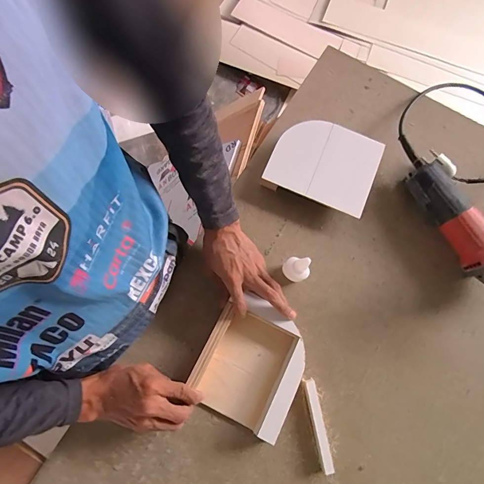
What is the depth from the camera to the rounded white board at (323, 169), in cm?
59.1
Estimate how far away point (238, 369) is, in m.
0.496
